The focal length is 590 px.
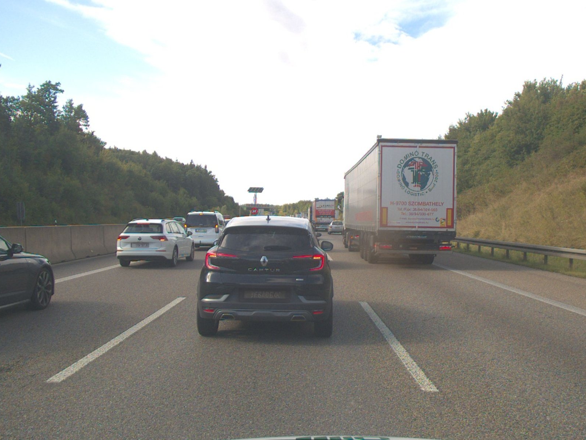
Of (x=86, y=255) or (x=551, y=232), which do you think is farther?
(x=551, y=232)

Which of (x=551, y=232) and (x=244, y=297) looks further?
(x=551, y=232)

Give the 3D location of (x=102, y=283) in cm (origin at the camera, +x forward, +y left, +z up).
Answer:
(1403, 446, -143)

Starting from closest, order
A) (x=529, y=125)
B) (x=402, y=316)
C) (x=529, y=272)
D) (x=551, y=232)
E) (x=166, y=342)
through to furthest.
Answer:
(x=166, y=342), (x=402, y=316), (x=529, y=272), (x=551, y=232), (x=529, y=125)

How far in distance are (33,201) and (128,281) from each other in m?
55.5

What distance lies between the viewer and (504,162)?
54.0 meters

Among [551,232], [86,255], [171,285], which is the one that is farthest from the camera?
[551,232]

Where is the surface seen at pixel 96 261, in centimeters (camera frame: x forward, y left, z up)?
(2084, 686, -139)

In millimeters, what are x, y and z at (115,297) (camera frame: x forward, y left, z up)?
(11748, 3482, -1444)

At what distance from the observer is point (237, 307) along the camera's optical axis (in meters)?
7.18

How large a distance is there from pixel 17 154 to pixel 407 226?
238 ft

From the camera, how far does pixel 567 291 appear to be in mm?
13285

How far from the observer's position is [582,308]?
35.0ft

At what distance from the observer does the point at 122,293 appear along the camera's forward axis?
1227cm

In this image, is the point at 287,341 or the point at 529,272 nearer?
the point at 287,341

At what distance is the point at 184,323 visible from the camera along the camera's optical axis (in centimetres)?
886

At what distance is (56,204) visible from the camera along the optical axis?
2884 inches

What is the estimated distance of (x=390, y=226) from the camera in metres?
18.7

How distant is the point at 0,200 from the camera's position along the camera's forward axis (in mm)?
60698

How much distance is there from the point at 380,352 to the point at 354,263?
14.6 metres

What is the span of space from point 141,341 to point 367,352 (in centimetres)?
283

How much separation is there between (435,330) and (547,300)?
4.43m

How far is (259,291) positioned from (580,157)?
37553mm
